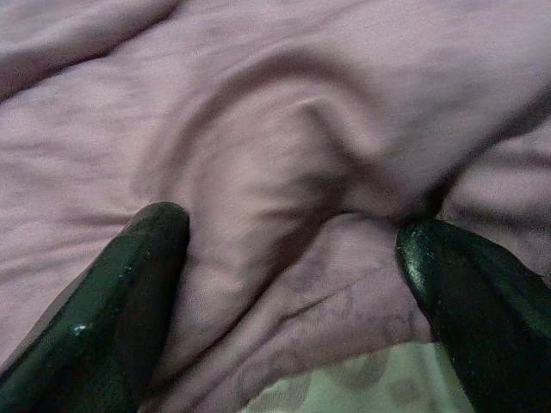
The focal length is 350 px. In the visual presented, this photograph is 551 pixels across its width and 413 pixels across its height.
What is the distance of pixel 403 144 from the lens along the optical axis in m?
0.077

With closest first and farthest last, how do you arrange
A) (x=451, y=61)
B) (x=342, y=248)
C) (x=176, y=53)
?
(x=451, y=61), (x=342, y=248), (x=176, y=53)

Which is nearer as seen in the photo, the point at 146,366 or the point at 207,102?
the point at 146,366

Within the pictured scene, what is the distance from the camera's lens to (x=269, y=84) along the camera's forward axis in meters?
0.089

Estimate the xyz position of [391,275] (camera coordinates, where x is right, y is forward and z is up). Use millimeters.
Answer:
(31, 96, -19)

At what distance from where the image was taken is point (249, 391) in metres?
0.087

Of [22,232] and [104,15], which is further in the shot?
[104,15]

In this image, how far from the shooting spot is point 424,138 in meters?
0.078

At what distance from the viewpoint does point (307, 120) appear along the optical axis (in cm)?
7.8

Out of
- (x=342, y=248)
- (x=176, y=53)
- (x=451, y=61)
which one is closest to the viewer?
(x=451, y=61)

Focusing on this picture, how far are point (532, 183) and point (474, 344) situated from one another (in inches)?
1.55

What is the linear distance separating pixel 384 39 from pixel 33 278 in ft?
0.371

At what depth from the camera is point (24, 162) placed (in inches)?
4.47

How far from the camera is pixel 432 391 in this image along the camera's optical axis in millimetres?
86

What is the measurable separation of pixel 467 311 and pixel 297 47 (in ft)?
0.225

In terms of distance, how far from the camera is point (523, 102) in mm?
75

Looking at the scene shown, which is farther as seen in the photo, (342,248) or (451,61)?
(342,248)

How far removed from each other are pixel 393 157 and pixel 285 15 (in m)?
0.061

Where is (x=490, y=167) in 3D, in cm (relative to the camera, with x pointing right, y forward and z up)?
(5.0, 8.2, 0.9)

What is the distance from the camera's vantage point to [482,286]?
0.068 m

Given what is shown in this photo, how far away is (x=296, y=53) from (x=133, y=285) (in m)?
0.060

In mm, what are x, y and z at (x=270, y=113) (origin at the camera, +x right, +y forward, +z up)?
(-2, 85, 22)

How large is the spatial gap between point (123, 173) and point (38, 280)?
0.039 m
